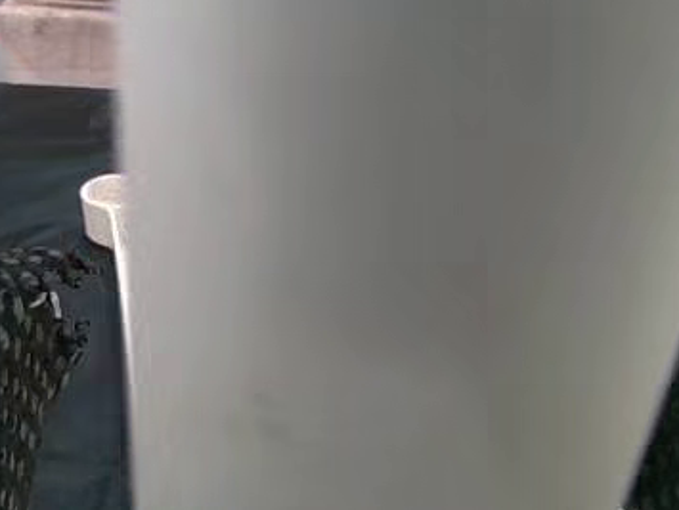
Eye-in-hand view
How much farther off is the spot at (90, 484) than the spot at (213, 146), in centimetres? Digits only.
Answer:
30.3
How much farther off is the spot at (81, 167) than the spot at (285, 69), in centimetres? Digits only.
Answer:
59.5
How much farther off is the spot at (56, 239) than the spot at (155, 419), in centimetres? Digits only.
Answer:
47.7
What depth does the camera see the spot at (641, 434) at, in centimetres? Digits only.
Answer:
7.0
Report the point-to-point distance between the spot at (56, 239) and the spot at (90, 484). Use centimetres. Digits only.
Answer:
23.6
